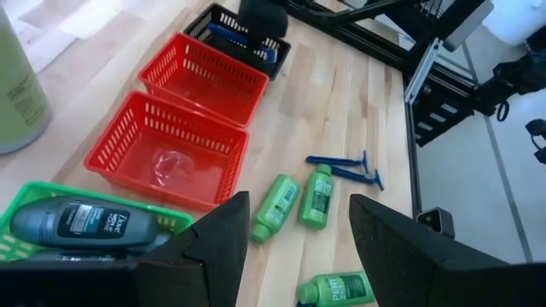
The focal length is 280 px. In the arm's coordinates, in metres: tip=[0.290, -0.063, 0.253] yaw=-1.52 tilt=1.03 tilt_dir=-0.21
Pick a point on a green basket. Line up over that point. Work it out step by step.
Green basket: at (175, 221)
Where the gripper would land: (194, 297)
Gap right in the picture ≈ -0.038 m
Gap up in the picture ≈ 0.061 m
Picture right, in the arm's axes = (cos(yaw), sin(yaw)) = (cos(-1.52), sin(-1.52)) = (0.051, -0.999)
Picture up, in the arm's axes = (-sin(yaw), cos(yaw)) = (0.999, 0.051)
Move = gap right * picture right + gap up * picture up = -0.038 * (0.051, -0.999) + 0.061 * (0.999, 0.051) = (0.059, 0.041) m
Goal = tip + move = (0.290, -0.063) + (0.059, 0.041) = (0.349, -0.022) m
Distance to move = sqrt(0.059^2 + 0.041^2) = 0.072 m
Lined up before moving (within 0.02 m)? 0.072 >= 0.02, so no
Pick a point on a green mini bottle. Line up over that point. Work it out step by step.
Green mini bottle: at (270, 217)
Where the gripper would land: (194, 297)
Gap right in the picture ≈ 0.072 m
Gap up in the picture ≈ 0.090 m
Picture right, in the arm's axes = (cos(yaw), sin(yaw)) = (cos(-1.52), sin(-1.52)) = (0.051, -0.999)
Picture up, in the arm's axes = (-sin(yaw), cos(yaw)) = (0.999, 0.051)
Move = gap right * picture right + gap up * picture up = 0.072 * (0.051, -0.999) + 0.090 * (0.999, 0.051) = (0.094, -0.067) m
Goal = tip + move = (0.290, -0.063) + (0.094, -0.067) = (0.384, -0.130) m
Distance to move = sqrt(0.094^2 + (-0.067)^2) = 0.115 m
Lined up before moving (within 0.02 m)? 0.115 >= 0.02, so no
